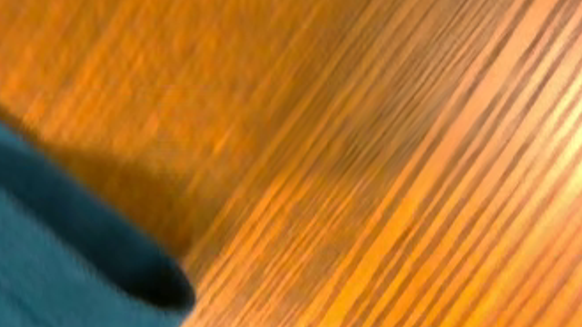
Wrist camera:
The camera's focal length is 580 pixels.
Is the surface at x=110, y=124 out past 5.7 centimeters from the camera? yes
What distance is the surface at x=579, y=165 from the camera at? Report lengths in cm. I'd say 14.7 centimeters.
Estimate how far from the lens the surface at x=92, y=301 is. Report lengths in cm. It's roughly 13.8 centimeters from the lens.
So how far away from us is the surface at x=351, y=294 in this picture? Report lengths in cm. I'd say 14.6 centimeters.
